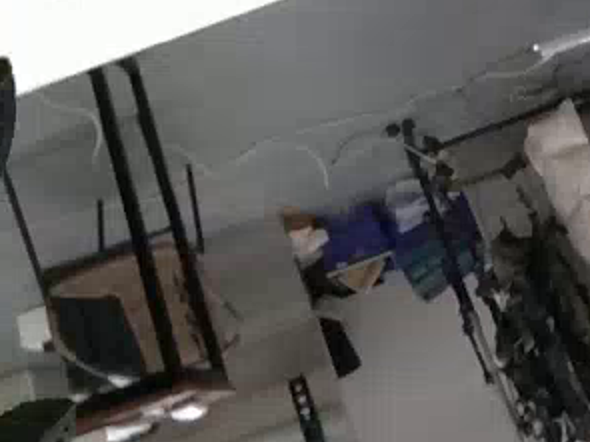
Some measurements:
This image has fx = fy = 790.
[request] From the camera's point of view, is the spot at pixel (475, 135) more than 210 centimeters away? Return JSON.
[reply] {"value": true}
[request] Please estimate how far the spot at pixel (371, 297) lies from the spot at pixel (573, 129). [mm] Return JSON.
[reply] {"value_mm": 2184}
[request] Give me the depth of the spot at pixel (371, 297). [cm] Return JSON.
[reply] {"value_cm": 501.8}
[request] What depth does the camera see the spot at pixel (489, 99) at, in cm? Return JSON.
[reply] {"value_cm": 330.8}
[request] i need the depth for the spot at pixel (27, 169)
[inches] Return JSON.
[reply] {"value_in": 105.0}
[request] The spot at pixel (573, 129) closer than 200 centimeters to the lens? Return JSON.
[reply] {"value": false}
